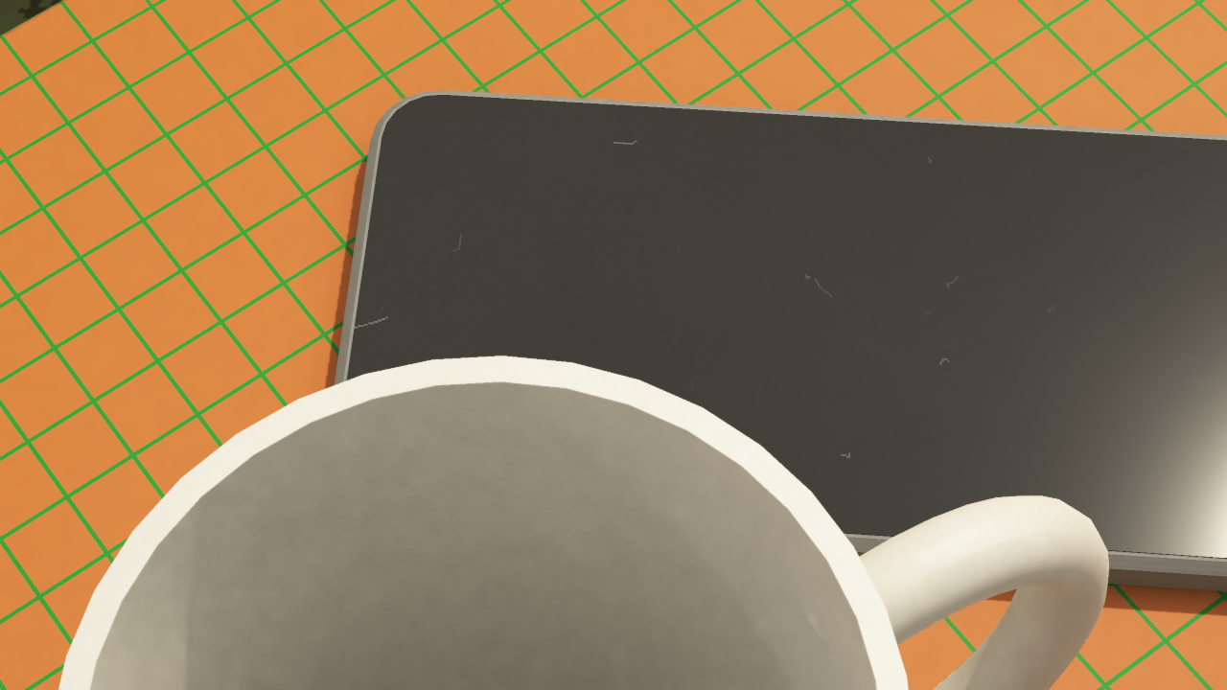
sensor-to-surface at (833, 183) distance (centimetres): 39.1
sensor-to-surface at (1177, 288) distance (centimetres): 38.2
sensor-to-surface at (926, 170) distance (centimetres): 39.2
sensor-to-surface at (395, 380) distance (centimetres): 26.9
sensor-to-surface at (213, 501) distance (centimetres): 26.5
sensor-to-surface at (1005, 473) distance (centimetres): 36.8
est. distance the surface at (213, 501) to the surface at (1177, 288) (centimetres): 17.0
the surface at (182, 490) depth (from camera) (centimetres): 26.3
